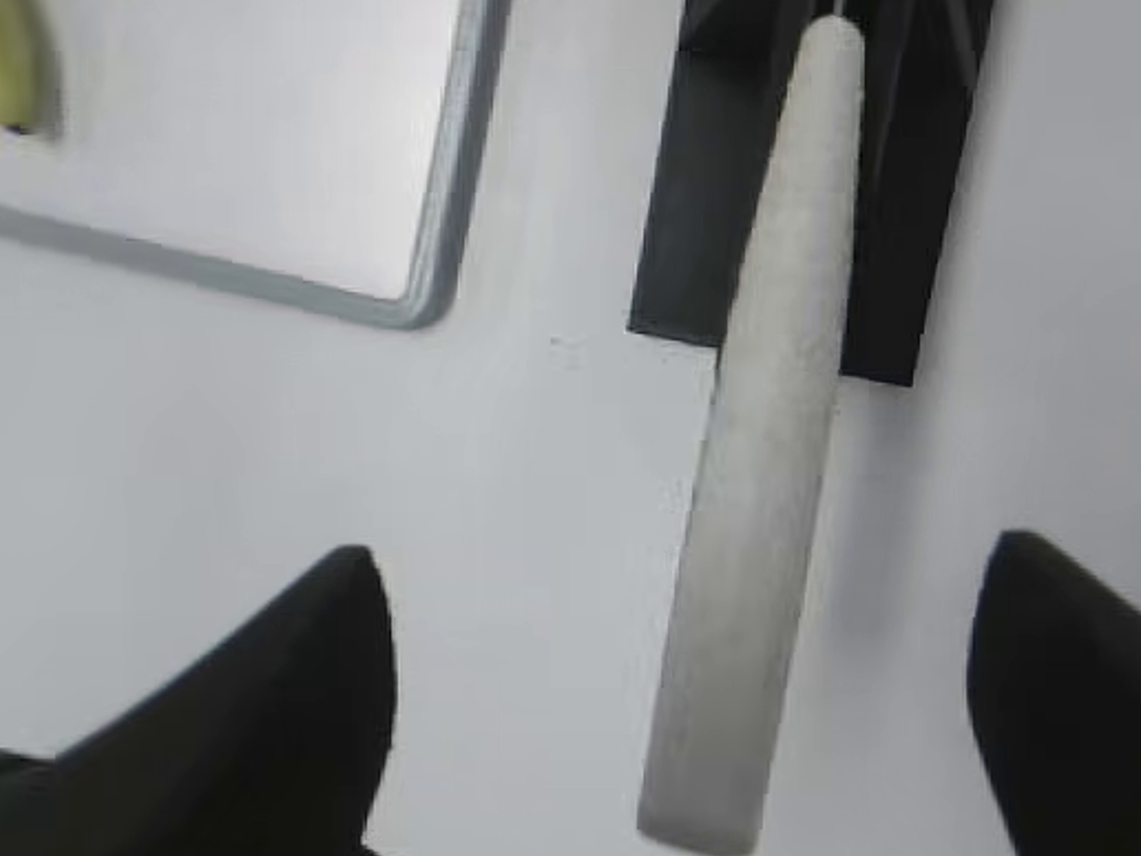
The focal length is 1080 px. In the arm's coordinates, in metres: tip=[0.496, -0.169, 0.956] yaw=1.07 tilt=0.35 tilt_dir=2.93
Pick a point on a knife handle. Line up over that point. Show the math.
Knife handle: at (768, 443)
Going straight down, the gripper lands at: (707, 549)
Error right in the image ≈ 0.009 m
Error up in the image ≈ 0.015 m
Image right, in the arm's axes = (cos(yaw), sin(yaw)) = (cos(1.07), sin(1.07)) = (0.480, 0.877)
Image up, in the arm's axes = (-sin(yaw), cos(yaw)) = (-0.877, 0.480)
Move = error right × image right + error up × image up = 0.009 × (0.480, 0.877) + 0.015 × (-0.877, 0.480) = (-0.009, 0.015) m
New position = tip + move = (0.496, -0.169) + (-0.009, 0.015) = (0.487, -0.154) m
Length of the move = √((-0.009)² + 0.015²) = 0.017 m
Lined up already (within 0.02 m)? 0.017 < 0.02, so yes
